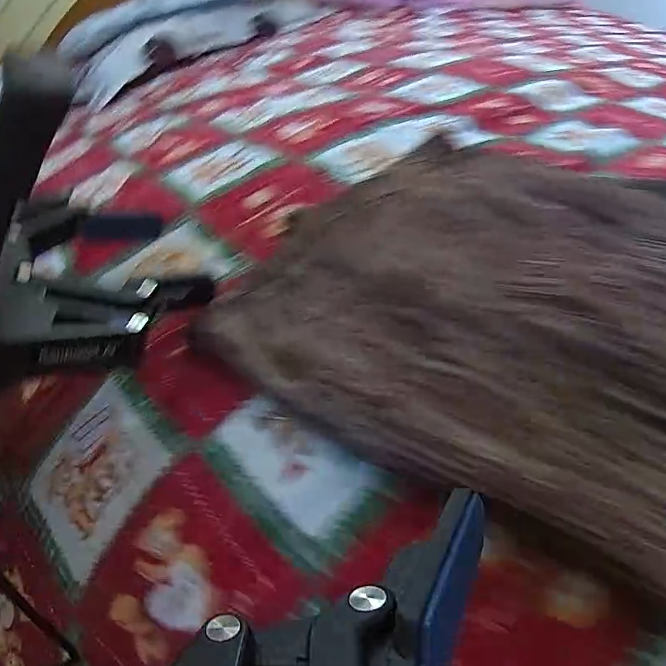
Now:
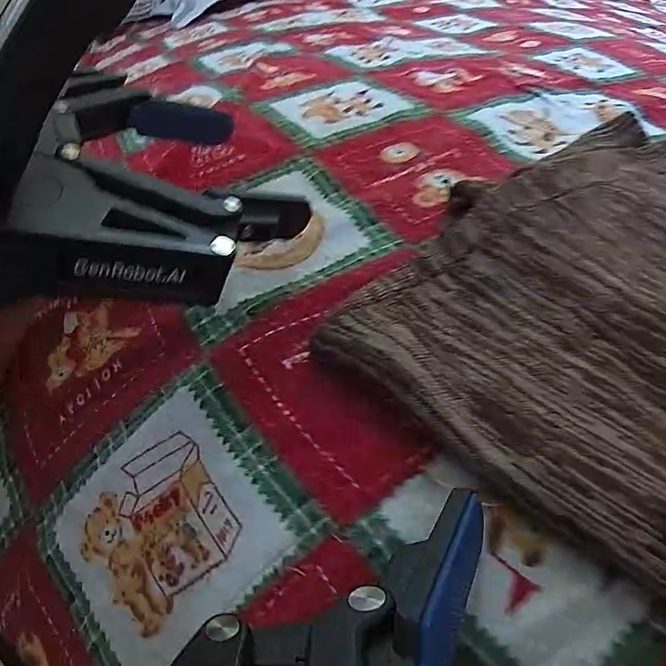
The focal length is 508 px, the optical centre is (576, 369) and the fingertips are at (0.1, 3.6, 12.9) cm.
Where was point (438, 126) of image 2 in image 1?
[292, 170]
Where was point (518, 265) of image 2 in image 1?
[323, 263]
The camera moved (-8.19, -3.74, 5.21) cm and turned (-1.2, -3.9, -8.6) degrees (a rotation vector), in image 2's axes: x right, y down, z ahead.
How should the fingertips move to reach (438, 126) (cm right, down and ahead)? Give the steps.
Match in image 1: (292, 170)
Lens distortion: too large to triangulate
Estimated depth ≈ 26.6 cm
Right of the camera ≈ -8.1 cm
Down from the camera ≈ -14.3 cm
Offset = (right, down, depth) - fingertips = (-8.1, -14.3, 26.6) - (0.1, 3.6, 12.9) = (-8.2, -17.9, 13.7) cm
Would closing now pinch that exact spot? no
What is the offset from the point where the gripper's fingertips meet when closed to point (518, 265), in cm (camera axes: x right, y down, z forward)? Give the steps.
Match in image 1: (323, 263)
Lens distortion: too large to triangulate
Estimated depth ≈ 18.6 cm
Right of the camera = (x - centre x) · depth / focal length = (518 - 576) · 18.6 / 508 = -2.1 cm
Down from the camera = (y - centre y) · depth / focal length = (265 - 369) · 18.6 / 508 = -3.8 cm
Offset = (right, down, depth) - fingertips = (-2.1, -3.8, 18.6) - (0.1, 3.6, 12.9) = (-2.2, -7.4, 5.7) cm
Would closing now pinch that exact spot? no
